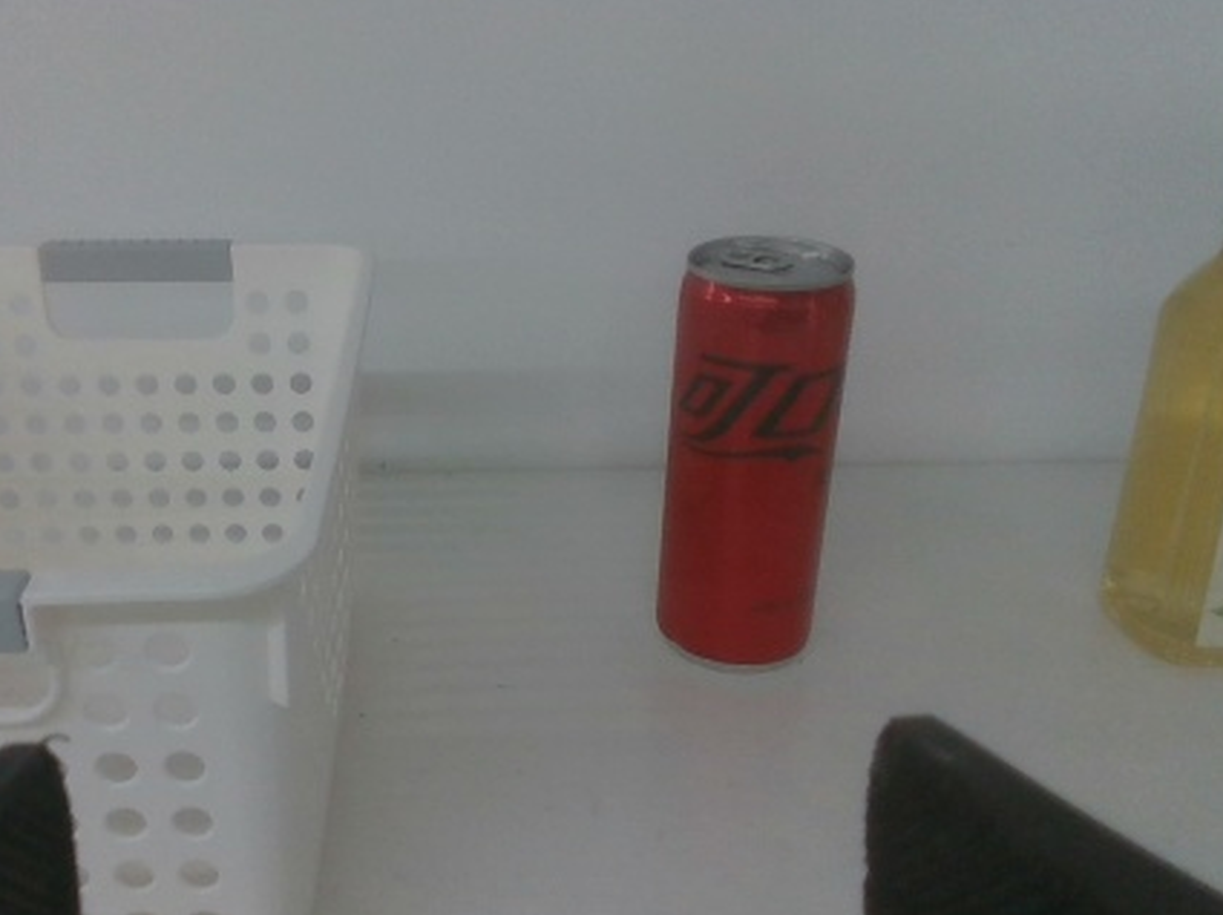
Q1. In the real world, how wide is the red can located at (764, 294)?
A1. 0.054m

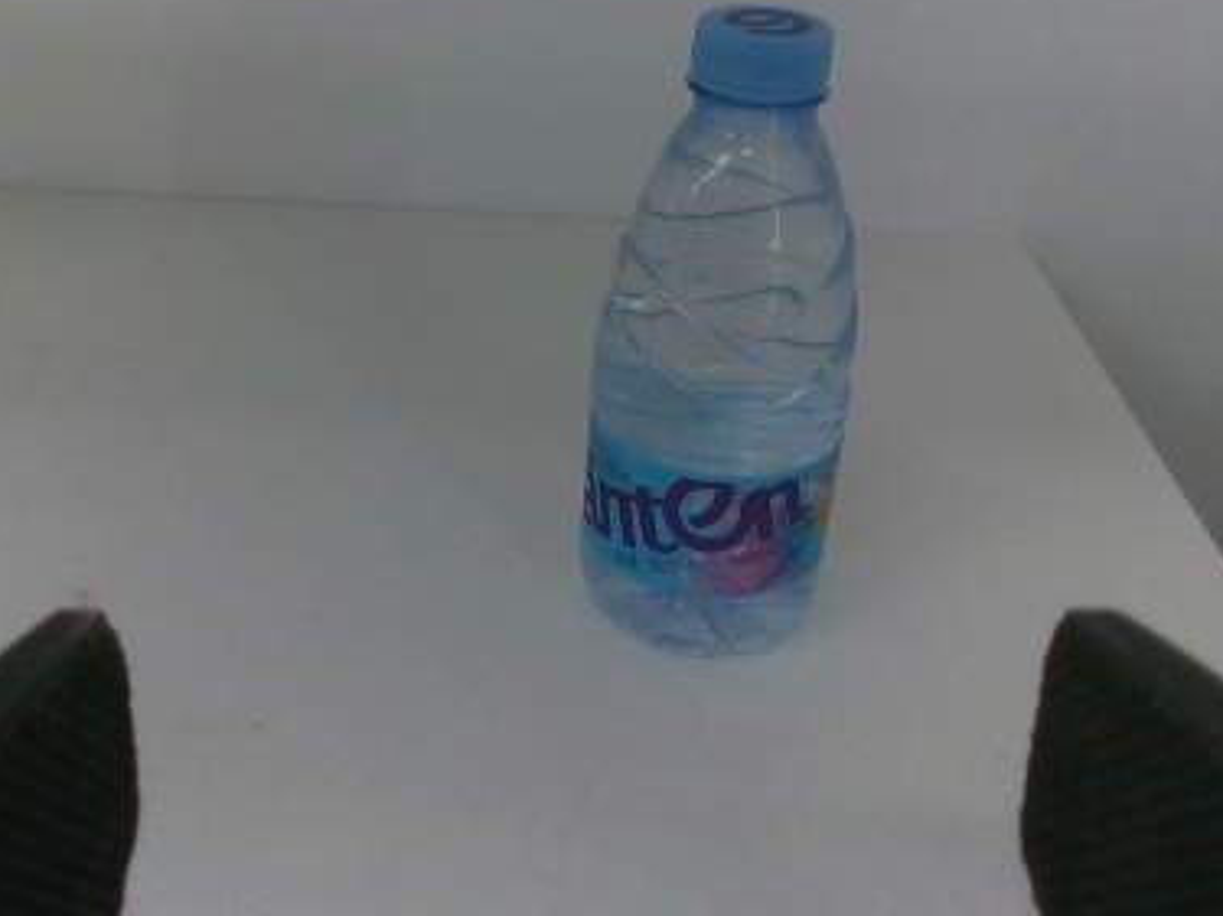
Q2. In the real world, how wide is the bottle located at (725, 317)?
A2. 0.061m

